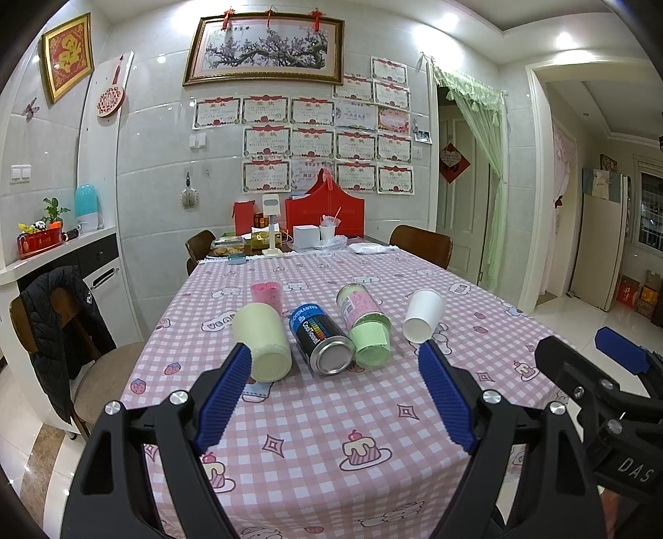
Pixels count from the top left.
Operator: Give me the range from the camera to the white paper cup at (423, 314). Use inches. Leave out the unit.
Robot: 15.8
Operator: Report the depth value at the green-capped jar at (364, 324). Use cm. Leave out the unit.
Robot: 36.2
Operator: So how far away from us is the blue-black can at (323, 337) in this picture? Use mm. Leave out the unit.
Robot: 320
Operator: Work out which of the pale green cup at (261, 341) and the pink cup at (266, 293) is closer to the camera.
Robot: pale green cup
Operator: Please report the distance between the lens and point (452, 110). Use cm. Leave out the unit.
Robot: 200.3
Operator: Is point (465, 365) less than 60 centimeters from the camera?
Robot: yep
